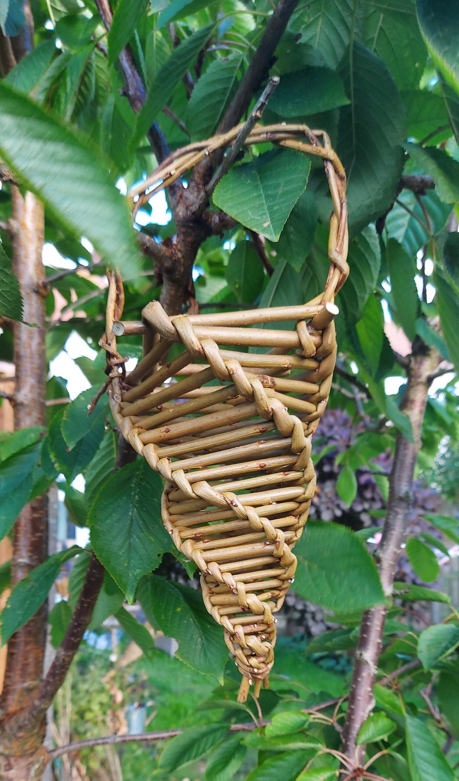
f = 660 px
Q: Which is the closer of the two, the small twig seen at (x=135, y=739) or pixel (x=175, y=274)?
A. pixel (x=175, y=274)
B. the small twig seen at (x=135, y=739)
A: A. pixel (x=175, y=274)
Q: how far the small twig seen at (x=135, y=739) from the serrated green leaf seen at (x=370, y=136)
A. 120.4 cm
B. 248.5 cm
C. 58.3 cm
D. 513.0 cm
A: C. 58.3 cm
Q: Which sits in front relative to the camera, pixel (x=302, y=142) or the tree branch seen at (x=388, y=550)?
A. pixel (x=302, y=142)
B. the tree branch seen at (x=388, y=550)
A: A. pixel (x=302, y=142)
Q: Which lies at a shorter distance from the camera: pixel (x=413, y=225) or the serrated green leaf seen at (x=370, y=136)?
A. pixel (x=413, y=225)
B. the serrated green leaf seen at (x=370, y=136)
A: B. the serrated green leaf seen at (x=370, y=136)
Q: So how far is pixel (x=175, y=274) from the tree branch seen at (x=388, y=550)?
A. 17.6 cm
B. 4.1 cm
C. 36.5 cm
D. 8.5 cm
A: C. 36.5 cm
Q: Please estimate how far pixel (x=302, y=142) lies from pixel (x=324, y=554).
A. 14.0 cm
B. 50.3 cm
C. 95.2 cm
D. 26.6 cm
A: D. 26.6 cm
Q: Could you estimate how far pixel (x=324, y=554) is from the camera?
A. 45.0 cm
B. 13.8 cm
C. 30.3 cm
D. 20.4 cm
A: A. 45.0 cm
